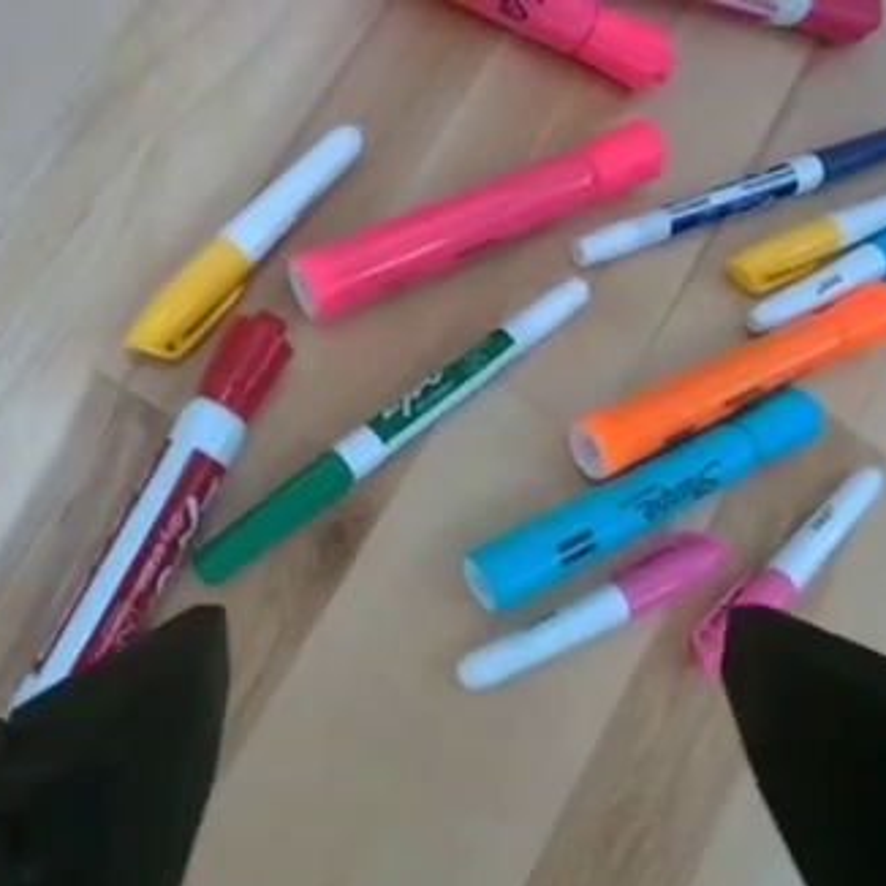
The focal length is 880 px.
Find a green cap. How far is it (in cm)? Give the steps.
Location: (311, 490)
Opposite edges: (199, 575), (344, 465)
Span in pixels = sqrt((344 - 199)**2 + (575 - 465)**2) = 182 px
True span ~ 4.7 cm
Depth = focal length * true span / span in pixels = 880 * 4.7 / 182 = 22.7 cm
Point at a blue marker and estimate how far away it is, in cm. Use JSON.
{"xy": [849, 158], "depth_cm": 28.3}
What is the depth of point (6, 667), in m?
0.216
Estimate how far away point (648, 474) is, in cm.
24.9
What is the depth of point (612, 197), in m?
0.264
